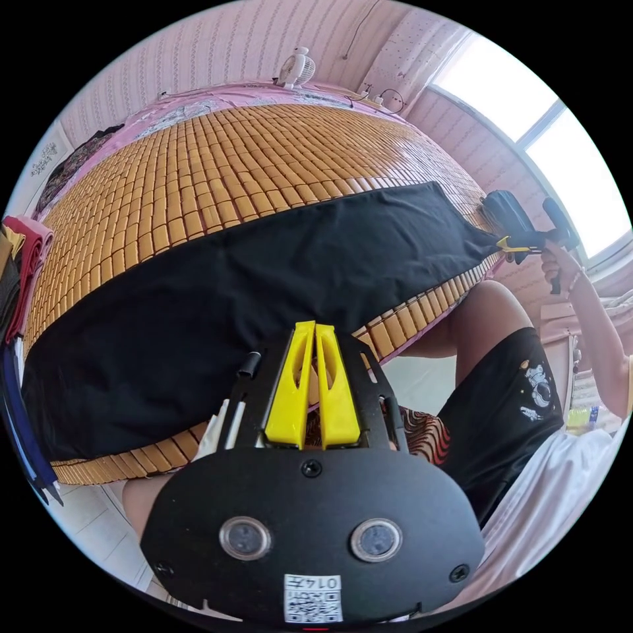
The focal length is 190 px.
From this vantage point, how far off is the point at x=477, y=242? I need it in inches. A rough figure will do. -> 13 inches
What's the depth of the point at x=212, y=349 in this frame? I need it in inches. A rough figure will do. -> 6 inches
So which is further, the point at x=297, y=299 or the point at x=349, y=244? -> the point at x=349, y=244
Say how much deeper the point at x=241, y=244 sits than the point at x=173, y=399. I need it in inches. A rough figure will do. -> 2 inches
